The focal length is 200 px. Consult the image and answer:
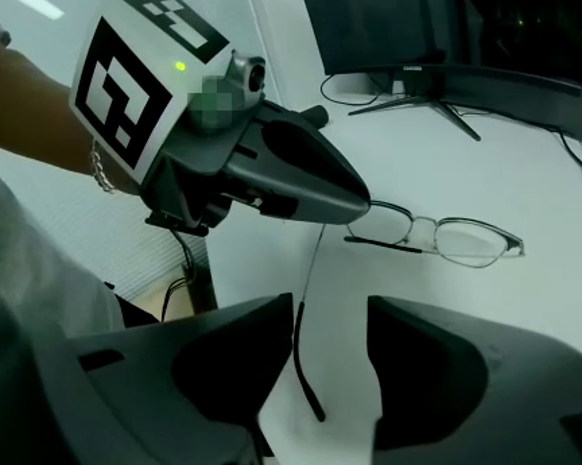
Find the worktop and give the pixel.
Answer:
(542, 320)

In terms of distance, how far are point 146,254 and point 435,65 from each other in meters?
1.05

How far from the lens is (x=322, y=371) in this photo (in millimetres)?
135

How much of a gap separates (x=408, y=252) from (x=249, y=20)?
91.5 cm

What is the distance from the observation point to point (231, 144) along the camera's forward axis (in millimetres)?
115

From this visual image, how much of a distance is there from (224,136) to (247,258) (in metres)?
0.16

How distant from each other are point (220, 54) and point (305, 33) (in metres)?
0.82

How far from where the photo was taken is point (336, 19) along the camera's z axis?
0.34 metres

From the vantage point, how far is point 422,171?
0.23 meters

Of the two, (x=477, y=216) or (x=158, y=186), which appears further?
(x=477, y=216)

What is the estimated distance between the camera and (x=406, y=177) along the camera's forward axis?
0.24m

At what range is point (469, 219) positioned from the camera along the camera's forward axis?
16.2 cm

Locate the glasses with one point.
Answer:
(472, 243)

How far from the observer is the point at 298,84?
70.6cm

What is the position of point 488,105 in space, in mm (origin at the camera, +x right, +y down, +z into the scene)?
(426, -264, 261)

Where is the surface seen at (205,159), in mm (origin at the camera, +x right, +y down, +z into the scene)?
(-49, -39, 108)

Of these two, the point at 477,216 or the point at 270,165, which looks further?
the point at 477,216

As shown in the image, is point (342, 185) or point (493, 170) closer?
point (342, 185)

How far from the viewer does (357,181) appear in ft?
0.47
